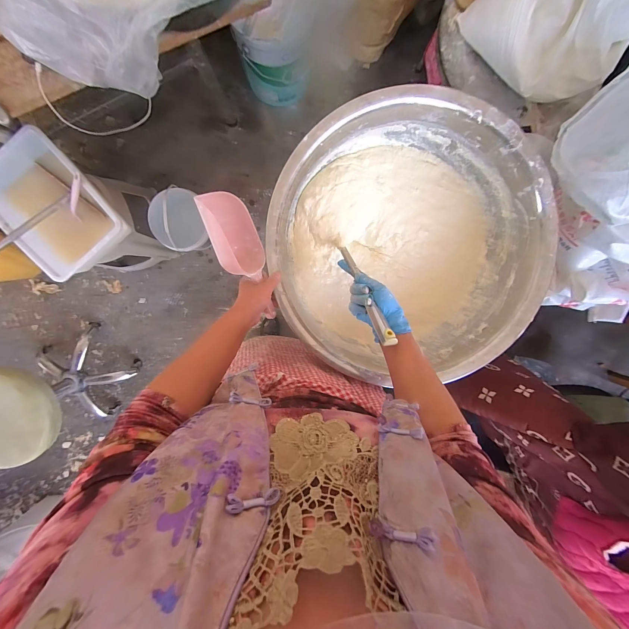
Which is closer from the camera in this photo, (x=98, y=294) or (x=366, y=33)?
(x=366, y=33)

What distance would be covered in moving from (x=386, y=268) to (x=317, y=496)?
0.553m

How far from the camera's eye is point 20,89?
60.4 cm

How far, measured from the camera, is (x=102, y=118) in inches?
41.56

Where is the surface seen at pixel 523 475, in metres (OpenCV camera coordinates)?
(0.632, 0.488, 0.814)

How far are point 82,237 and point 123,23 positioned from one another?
636 mm

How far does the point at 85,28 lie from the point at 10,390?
3.297 ft

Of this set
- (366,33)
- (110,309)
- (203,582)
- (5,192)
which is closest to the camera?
(203,582)

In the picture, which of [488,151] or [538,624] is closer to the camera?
[538,624]

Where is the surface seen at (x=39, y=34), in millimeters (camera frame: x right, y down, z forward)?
(-502, -512, 490)

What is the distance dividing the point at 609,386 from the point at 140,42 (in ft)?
7.287

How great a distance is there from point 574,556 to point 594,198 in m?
0.789

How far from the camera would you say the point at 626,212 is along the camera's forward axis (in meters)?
0.636

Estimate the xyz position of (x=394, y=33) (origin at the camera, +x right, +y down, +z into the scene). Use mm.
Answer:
(313, -1095, 1047)

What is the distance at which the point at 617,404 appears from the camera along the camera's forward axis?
1.002 m

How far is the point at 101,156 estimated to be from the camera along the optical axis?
1095mm

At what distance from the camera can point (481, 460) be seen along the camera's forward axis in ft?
1.029

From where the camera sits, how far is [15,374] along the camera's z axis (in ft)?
2.794

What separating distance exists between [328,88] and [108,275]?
1271mm

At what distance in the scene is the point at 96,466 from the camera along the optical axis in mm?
252

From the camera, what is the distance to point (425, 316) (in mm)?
689

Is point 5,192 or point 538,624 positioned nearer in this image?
point 538,624

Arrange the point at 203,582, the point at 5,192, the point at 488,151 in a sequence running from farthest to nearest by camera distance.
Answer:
1. the point at 5,192
2. the point at 488,151
3. the point at 203,582
